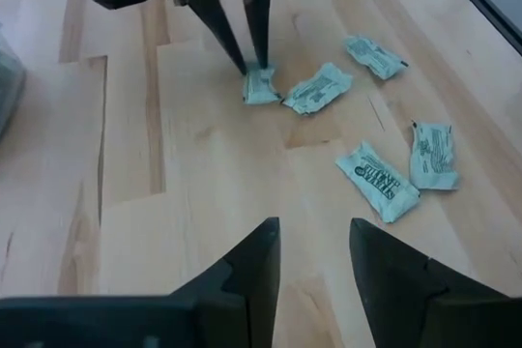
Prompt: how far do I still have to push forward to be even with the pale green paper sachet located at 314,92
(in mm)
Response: 165 mm

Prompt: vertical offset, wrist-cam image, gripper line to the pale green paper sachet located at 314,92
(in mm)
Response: 33 mm up

